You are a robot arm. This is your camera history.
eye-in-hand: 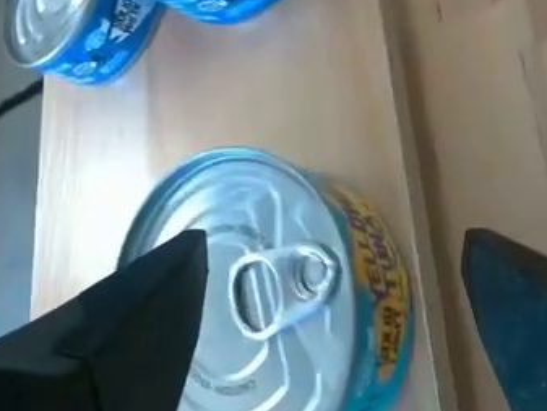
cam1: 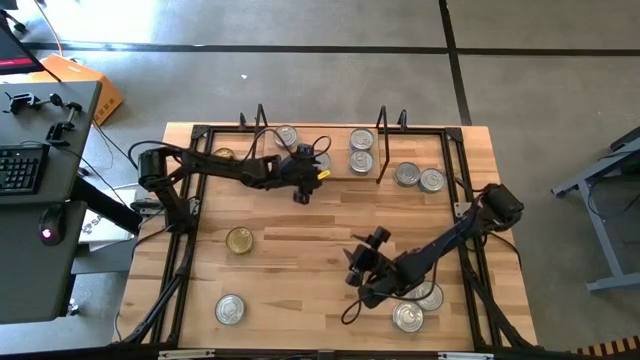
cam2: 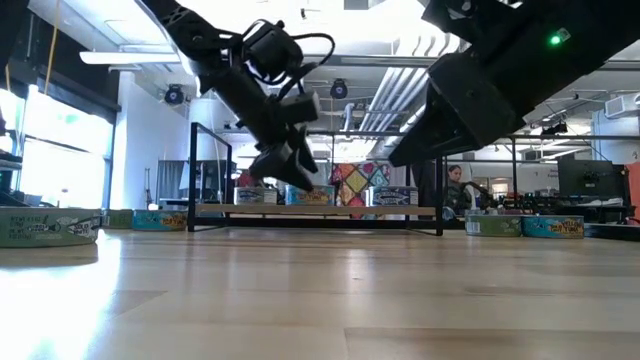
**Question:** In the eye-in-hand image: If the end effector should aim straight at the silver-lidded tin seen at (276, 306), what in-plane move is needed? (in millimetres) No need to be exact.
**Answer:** 14 millimeters left / 17 millimeters down.

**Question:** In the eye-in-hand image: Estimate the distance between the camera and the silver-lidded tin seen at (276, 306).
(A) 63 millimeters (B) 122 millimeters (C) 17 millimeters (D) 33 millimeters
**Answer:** B

